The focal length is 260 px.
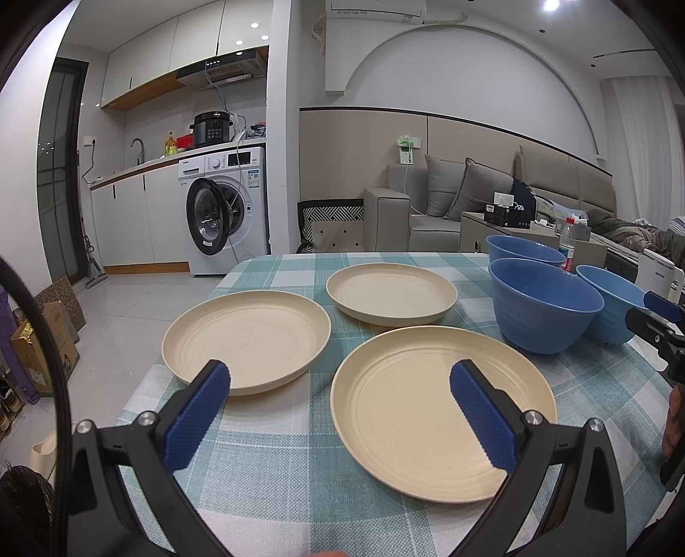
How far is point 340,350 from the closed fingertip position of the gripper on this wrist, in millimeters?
160

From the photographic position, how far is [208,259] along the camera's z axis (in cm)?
162.6

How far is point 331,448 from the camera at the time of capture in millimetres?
170

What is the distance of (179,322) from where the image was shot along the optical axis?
283mm

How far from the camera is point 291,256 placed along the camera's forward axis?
1.987 ft

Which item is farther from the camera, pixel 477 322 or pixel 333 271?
pixel 333 271

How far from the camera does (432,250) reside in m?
1.40

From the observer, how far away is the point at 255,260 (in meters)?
0.58

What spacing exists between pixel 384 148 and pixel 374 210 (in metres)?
0.83

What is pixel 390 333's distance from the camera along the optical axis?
263 millimetres

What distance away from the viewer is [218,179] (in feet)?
4.65

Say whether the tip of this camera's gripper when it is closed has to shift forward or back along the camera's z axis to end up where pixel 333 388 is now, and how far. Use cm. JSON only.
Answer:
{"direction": "forward", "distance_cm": 6.3}

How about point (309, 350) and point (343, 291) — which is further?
point (343, 291)

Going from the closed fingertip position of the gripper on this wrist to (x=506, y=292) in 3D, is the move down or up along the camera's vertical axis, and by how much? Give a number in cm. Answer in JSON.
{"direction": "up", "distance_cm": 2.6}

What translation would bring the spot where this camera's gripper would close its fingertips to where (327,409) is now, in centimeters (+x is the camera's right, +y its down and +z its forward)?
(-1.1, 7.2, 7.6)

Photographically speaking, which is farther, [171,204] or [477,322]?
[171,204]

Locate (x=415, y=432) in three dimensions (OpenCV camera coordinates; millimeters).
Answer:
(58, 115, 175)

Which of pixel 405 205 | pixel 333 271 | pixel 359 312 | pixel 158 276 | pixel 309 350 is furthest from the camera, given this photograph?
pixel 158 276

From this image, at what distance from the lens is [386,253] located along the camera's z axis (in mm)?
617

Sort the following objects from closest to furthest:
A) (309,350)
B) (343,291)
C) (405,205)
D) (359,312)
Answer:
(309,350) < (359,312) < (343,291) < (405,205)

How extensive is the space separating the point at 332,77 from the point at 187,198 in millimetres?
1424

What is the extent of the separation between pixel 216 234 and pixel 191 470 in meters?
1.56

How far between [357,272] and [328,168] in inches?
68.71

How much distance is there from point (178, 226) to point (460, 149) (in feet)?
7.65

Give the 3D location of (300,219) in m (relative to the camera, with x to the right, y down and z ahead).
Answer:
(-0.317, -0.512, 2.003)

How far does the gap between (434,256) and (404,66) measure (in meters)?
2.05

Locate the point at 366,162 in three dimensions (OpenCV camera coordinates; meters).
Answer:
(0.203, -0.966, 1.922)
